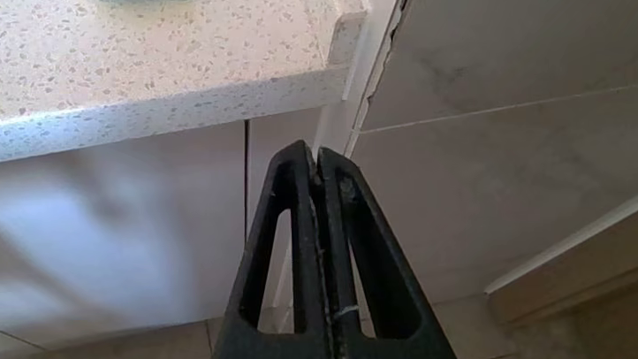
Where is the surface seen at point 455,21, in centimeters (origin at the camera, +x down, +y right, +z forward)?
(-7.0, 6.0, 26.1)

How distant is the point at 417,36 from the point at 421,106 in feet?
0.24

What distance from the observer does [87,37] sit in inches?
11.54

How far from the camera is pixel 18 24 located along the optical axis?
11.47 inches

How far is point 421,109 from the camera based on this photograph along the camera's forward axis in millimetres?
338

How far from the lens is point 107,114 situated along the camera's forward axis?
28.4cm

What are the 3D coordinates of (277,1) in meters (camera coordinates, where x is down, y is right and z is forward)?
(-0.099, -0.024, 0.315)

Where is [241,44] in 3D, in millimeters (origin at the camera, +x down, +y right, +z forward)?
(-72, -42, 302)

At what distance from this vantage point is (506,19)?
10.70 inches

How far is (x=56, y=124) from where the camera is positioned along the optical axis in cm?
28.0

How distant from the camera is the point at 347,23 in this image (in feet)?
0.90

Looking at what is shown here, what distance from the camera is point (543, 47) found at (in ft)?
1.01

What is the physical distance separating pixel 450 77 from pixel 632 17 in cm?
9.2

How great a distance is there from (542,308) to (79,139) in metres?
0.97

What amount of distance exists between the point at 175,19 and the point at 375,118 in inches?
4.92

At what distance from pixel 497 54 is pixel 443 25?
0.05m

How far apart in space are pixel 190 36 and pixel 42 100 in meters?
0.08

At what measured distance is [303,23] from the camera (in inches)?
12.24
